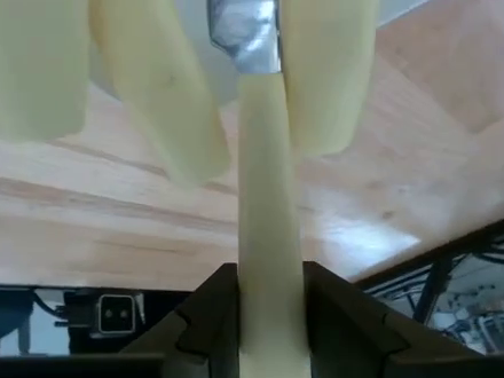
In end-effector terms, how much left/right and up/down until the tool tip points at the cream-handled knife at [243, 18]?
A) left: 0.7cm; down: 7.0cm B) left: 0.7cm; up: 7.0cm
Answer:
B)
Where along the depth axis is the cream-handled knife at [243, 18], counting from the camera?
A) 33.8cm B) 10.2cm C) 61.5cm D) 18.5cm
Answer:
B)
